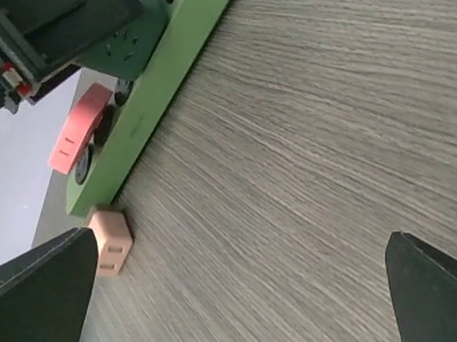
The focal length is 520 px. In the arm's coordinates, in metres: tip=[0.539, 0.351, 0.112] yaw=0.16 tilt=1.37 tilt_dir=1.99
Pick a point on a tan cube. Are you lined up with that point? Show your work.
Tan cube: pixel (108, 225)
Spot straight below the gripper: (419, 277)
Gap right in the image ≈ -0.264 m
Gap up in the image ≈ 0.077 m
Image right, in the arm's axes = (cos(yaw), sin(yaw)) = (cos(0.16), sin(0.16)) = (0.987, 0.159)
Image up, in the arm's axes = (-sin(yaw), cos(yaw)) = (-0.159, 0.987)
Move = gap right × image right + gap up × image up = -0.264 × (0.987, 0.159) + 0.077 × (-0.159, 0.987) = (-0.273, 0.034) m
New position = tip + move = (0.539, 0.351) + (-0.273, 0.034) = (0.266, 0.385) m
Length of the move = √((-0.273)² + 0.034²) = 0.275 m
Lined up (within 0.02 m)? 0.275 ≥ 0.02, so no
